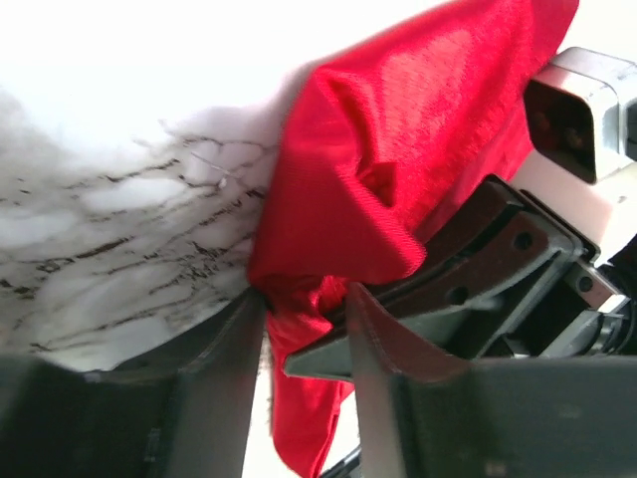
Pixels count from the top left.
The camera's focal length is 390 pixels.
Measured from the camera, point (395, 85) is 123mm away.
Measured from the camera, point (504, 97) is 164mm away.
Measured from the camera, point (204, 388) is 73mm away.
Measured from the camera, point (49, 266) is 90mm away.
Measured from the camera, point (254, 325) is 125mm away.
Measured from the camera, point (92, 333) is 109mm away.
